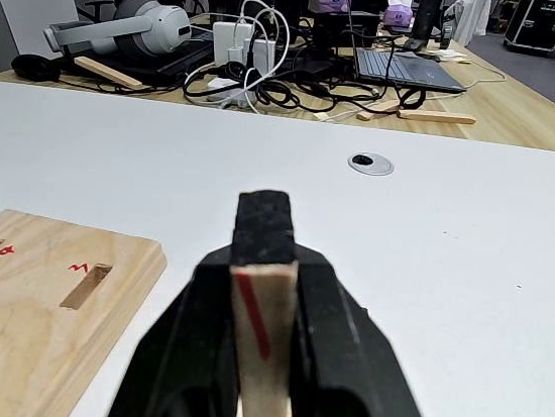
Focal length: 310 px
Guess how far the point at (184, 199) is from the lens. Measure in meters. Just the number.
0.304
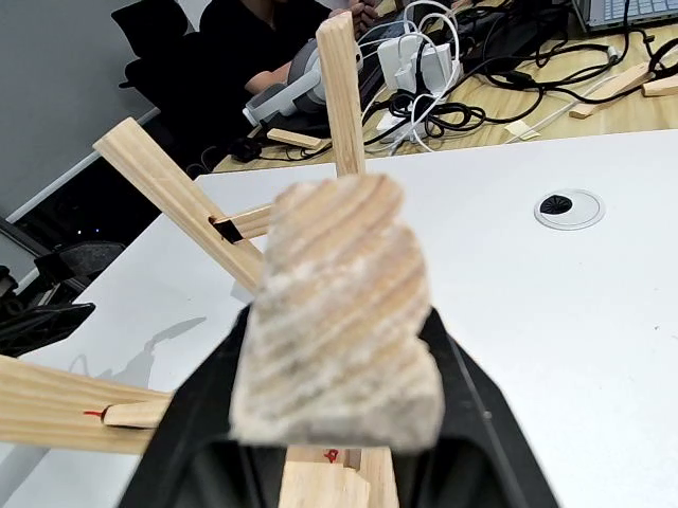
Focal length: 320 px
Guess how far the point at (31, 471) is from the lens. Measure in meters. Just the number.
0.368
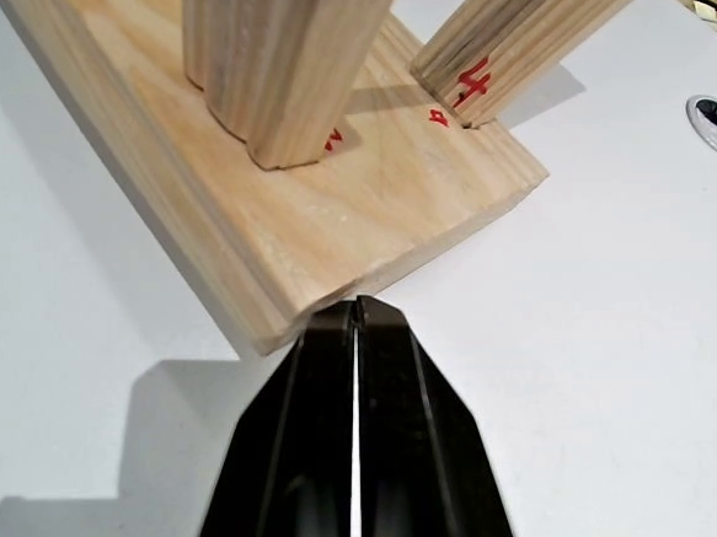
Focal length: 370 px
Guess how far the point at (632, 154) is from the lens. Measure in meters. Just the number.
0.204
